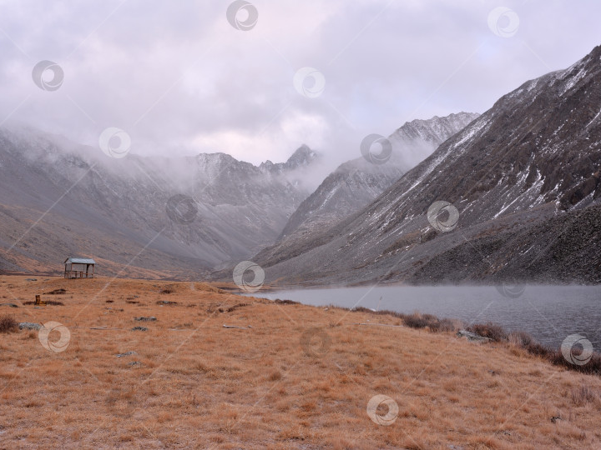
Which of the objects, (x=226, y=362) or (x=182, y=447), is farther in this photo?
(x=226, y=362)

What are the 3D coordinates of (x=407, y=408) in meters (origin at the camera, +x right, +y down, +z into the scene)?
(3.49, 6.01, 14.44)

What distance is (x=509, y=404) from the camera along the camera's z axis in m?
15.2

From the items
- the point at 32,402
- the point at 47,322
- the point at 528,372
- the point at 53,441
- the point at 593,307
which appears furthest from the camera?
the point at 593,307

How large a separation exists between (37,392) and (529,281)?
7887 centimetres

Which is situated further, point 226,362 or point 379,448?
point 226,362

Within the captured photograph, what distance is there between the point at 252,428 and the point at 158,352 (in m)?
9.78

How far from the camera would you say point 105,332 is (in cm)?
2537

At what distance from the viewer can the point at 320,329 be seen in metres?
28.3

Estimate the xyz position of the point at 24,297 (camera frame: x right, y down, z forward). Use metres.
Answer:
(-29.26, 7.77, 46.56)

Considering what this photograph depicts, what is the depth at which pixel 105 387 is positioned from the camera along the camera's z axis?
15.3 metres

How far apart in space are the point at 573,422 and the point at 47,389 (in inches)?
668

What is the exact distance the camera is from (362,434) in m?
12.3

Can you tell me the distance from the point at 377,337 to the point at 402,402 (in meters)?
11.2

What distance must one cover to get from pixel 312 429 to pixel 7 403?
9225 mm

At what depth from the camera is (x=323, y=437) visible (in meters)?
11.9

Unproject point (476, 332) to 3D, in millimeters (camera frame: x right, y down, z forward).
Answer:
(12148, 7496, 30677)

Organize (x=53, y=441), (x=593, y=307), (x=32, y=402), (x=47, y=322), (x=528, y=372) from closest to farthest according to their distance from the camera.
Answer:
(x=53, y=441) → (x=32, y=402) → (x=528, y=372) → (x=47, y=322) → (x=593, y=307)

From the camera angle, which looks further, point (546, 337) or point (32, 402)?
point (546, 337)

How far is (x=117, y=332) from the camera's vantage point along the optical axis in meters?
26.0

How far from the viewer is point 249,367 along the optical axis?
1882cm

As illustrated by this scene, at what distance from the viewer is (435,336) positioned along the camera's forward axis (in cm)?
2814

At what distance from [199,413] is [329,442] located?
13.9 feet
